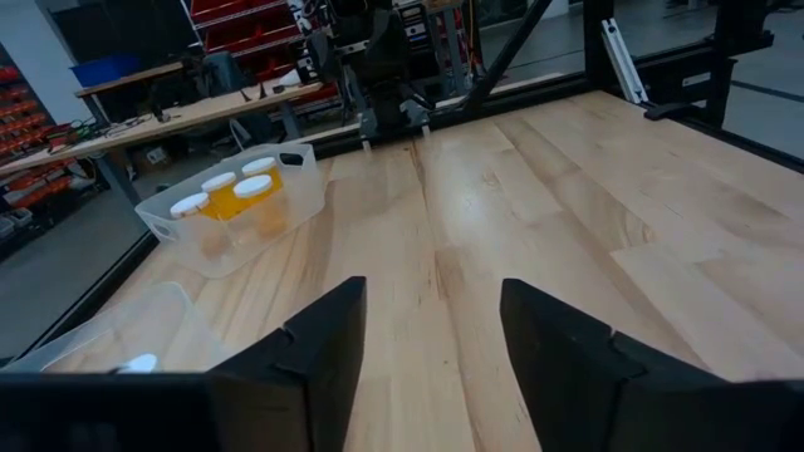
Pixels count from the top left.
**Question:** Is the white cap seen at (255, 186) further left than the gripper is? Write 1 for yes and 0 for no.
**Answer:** 1

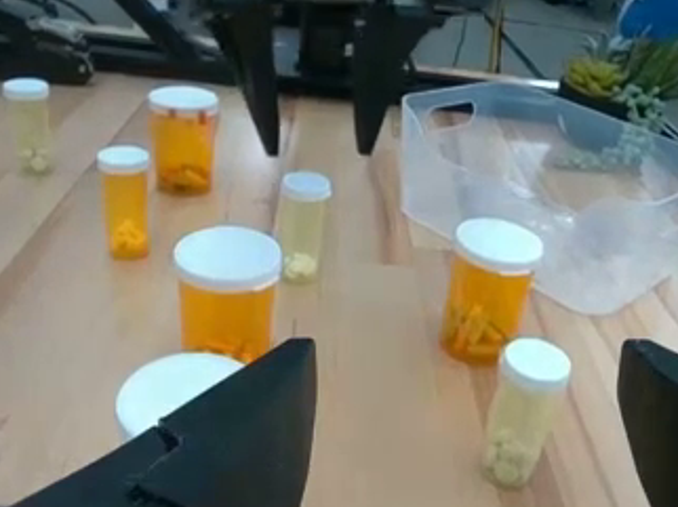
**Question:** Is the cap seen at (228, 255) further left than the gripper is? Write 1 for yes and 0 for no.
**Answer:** 1

